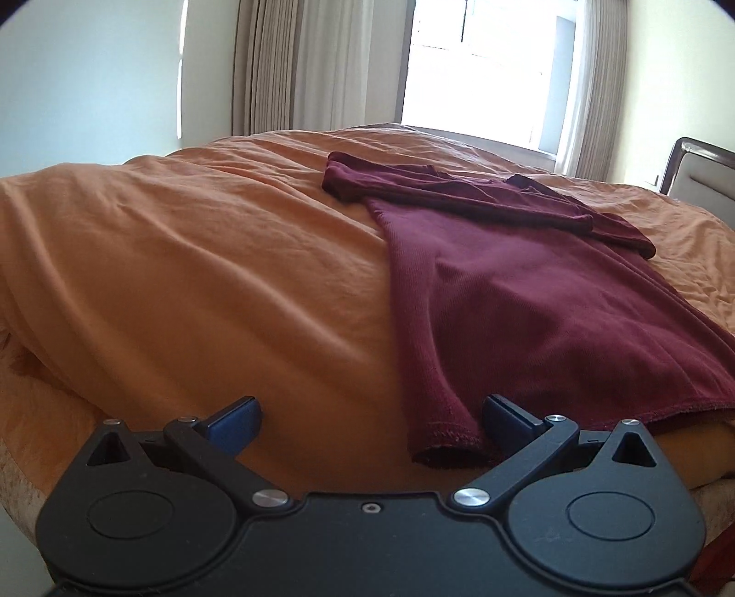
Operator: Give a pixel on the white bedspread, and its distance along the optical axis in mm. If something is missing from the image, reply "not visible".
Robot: not visible
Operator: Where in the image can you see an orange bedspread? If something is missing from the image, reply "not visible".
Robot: (207, 276)
